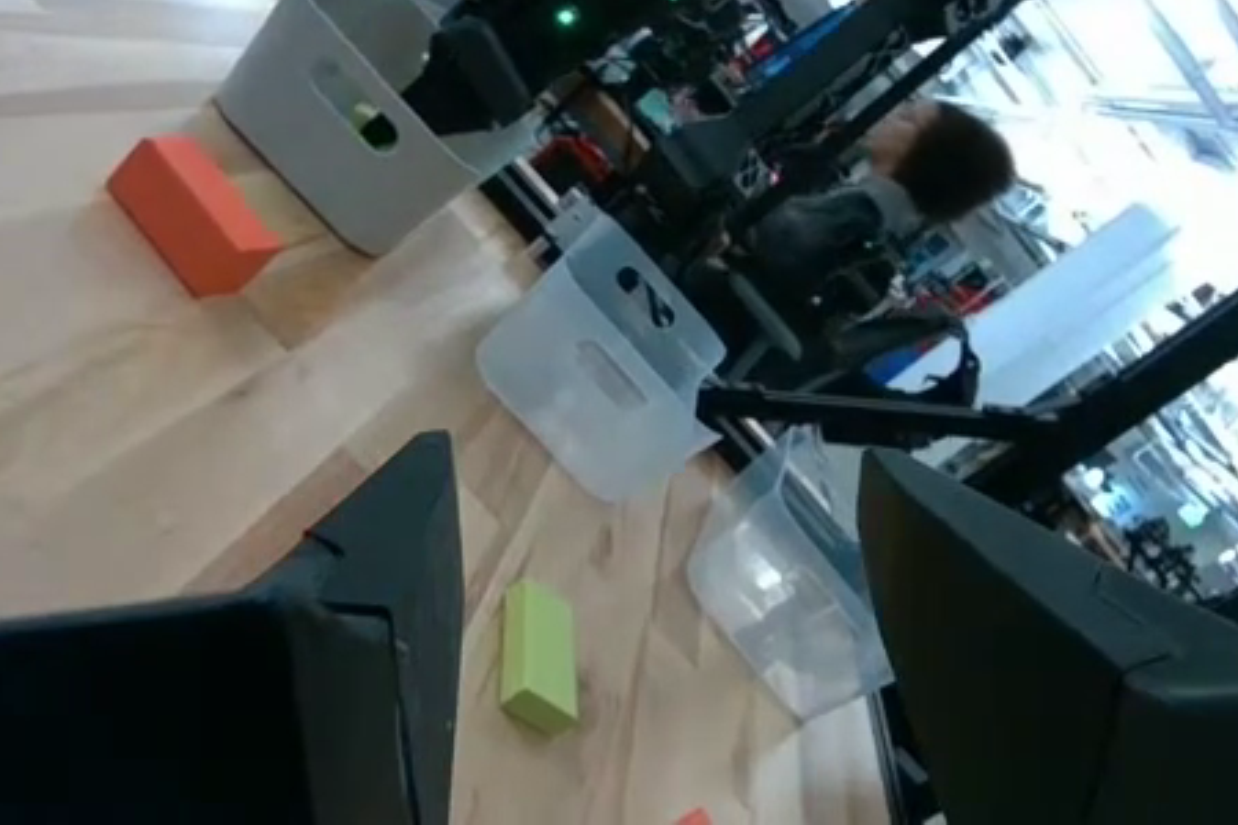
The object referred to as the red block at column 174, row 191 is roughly 3 in long.
